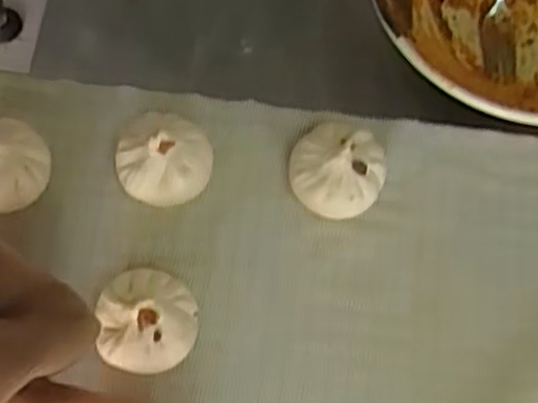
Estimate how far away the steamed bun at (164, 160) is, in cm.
42.3
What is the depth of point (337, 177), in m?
0.41
